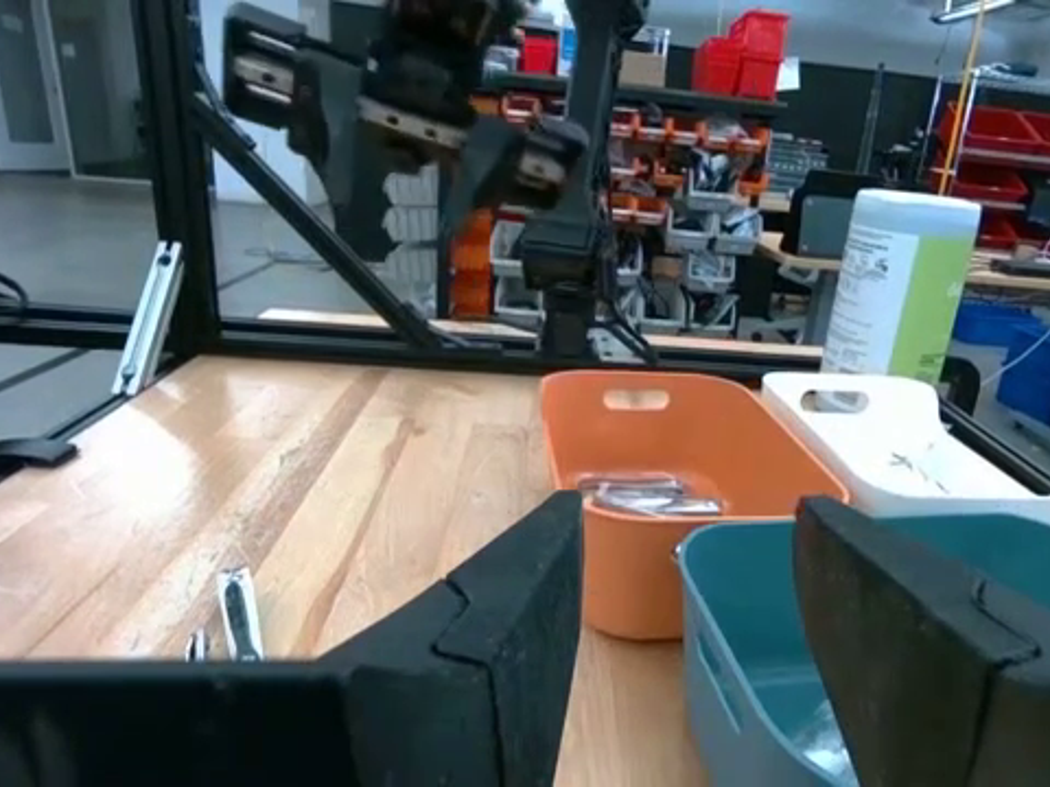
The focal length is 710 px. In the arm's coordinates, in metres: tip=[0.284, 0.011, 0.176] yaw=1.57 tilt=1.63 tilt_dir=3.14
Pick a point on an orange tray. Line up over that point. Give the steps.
Orange tray: pixel (635, 423)
Spot straight below the gripper: below the image
Gap right in the image ≈ 0.015 m
Gap up in the image ≈ 0.410 m
Image right, in the arm's axes = (cos(yaw), sin(yaw)) = (cos(1.57), sin(1.57)) = (0.001, 1.000)
Image up, in the arm's axes = (-sin(yaw), cos(yaw)) = (-1.000, 0.001)
Move = gap right × image right + gap up × image up = 0.015 × (0.001, 1.000) + 0.410 × (-1.000, 0.001) = (-0.410, 0.015) m
Target = tip + move = (0.284, 0.011) + (-0.410, 0.015) = (-0.126, 0.026) m
Distance to move = √((-0.410)² + 0.015²) = 0.410 m
Lined up before moving (within 0.02 m)? 0.410 ≥ 0.02, so no
